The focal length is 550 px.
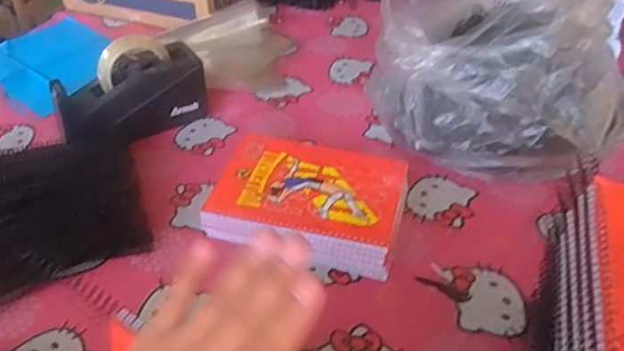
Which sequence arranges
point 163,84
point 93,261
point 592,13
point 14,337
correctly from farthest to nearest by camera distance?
point 163,84 > point 592,13 > point 93,261 > point 14,337

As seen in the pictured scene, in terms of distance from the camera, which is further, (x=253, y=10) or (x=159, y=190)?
(x=253, y=10)

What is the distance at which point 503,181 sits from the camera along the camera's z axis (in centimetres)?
69.5

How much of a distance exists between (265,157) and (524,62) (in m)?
0.30

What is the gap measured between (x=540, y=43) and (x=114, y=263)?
514 mm

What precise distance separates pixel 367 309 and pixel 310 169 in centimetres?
17.7

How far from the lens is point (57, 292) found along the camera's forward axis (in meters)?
0.54

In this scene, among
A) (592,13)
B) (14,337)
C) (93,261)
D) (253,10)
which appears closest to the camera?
(14,337)

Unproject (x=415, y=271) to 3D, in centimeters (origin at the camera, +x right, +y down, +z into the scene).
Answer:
(10.6, 10.0, 59.6)

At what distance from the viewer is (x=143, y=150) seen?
28.96 inches

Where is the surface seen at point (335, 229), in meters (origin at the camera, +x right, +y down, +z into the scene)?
(0.023, 0.055, 0.574)

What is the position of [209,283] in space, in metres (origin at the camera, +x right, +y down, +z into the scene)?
(-0.057, 0.059, 0.299)

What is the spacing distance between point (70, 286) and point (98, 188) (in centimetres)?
11.3

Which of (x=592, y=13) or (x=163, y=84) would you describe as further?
(x=163, y=84)

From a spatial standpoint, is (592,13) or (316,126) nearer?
(592,13)

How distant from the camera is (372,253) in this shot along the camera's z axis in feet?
1.81

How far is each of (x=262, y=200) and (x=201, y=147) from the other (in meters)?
0.18

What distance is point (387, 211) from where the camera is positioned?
601 millimetres

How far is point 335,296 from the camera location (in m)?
0.56

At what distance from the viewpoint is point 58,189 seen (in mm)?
598

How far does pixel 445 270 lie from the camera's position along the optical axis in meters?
0.60

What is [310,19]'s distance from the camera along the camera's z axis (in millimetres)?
1060

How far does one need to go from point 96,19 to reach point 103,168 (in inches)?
22.60
